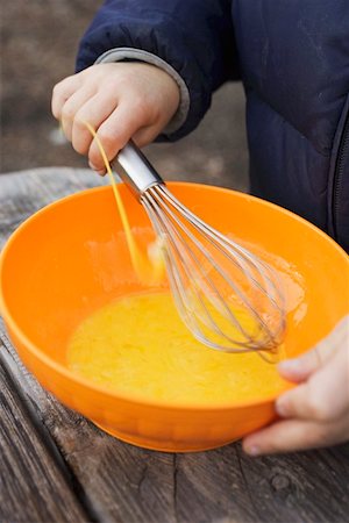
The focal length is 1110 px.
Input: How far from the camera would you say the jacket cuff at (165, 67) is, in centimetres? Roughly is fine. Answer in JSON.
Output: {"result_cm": 82}
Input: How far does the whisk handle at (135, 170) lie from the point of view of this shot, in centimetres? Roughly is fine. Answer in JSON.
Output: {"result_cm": 70}
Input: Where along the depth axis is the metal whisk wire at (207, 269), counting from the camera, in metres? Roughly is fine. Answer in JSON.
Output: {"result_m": 0.76}
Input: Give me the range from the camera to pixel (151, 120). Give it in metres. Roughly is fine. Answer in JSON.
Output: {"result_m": 0.78}
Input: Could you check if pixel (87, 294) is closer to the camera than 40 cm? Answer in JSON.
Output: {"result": false}
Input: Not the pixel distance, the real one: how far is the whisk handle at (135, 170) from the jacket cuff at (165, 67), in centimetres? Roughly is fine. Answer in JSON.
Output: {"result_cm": 14}
